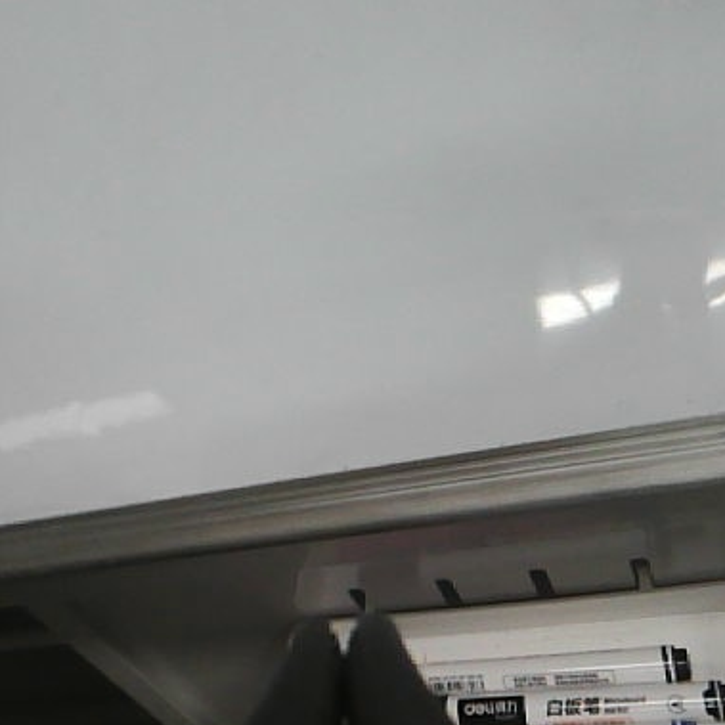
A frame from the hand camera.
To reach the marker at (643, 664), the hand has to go right.
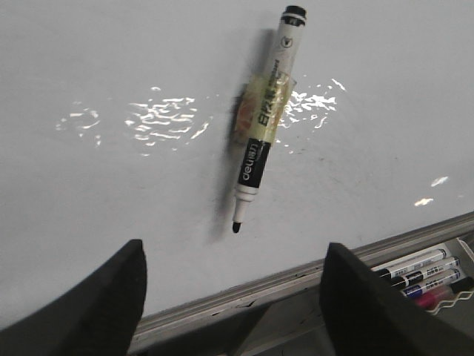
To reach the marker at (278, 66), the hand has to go right.
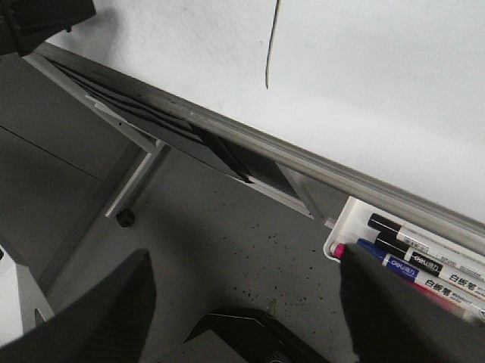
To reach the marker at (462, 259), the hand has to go right.
